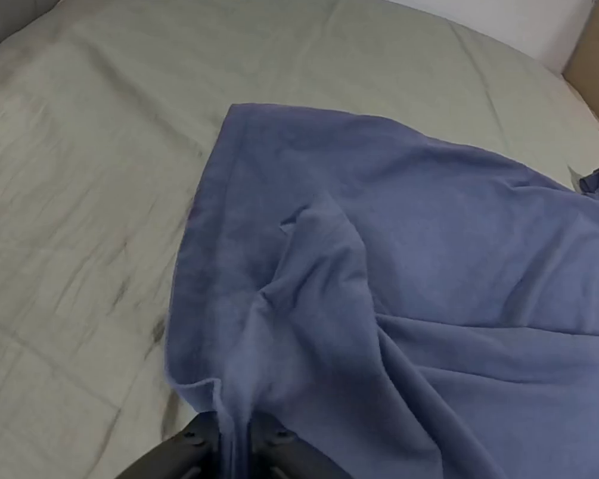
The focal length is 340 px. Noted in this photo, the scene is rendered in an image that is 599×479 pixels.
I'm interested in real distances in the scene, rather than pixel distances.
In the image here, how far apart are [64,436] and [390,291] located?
0.654 ft

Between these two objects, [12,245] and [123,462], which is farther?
[12,245]

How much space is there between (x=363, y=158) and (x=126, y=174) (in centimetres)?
18.4

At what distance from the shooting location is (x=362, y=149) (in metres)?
0.271

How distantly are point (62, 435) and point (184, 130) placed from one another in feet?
0.792

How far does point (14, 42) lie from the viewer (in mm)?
407

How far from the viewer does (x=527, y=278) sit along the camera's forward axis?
0.737ft

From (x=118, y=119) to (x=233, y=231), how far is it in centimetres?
17.1

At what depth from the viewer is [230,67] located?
35.0 cm

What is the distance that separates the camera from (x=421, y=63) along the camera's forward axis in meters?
0.462

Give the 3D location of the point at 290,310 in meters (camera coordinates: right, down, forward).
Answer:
(-0.004, 0.037, 0.175)

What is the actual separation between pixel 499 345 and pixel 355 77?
0.327 m

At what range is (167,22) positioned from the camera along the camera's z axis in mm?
435

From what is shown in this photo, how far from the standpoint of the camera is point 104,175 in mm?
225

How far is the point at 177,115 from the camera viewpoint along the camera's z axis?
0.278 metres

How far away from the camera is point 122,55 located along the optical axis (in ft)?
1.144

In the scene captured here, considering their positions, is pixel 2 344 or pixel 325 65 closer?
pixel 2 344

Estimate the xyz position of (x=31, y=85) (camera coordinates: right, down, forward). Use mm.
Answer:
(-313, -202, 298)

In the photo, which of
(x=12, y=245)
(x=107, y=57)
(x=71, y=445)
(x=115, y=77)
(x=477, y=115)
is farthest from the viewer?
(x=477, y=115)

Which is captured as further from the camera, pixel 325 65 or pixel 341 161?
pixel 325 65

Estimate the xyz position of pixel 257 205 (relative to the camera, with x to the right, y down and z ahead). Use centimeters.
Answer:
(-2.7, -2.3, 22.5)

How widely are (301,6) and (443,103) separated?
35.2 centimetres

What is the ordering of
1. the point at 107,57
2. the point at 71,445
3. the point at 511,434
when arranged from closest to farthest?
the point at 71,445
the point at 511,434
the point at 107,57
